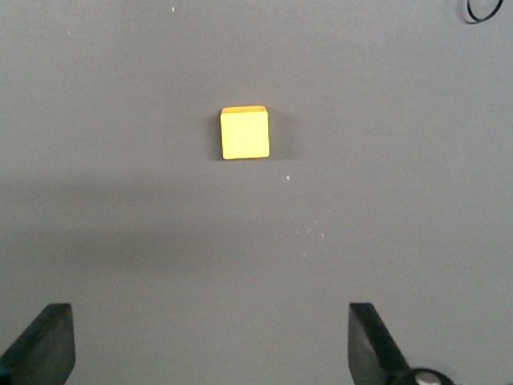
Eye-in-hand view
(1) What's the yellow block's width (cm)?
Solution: 4.9 cm
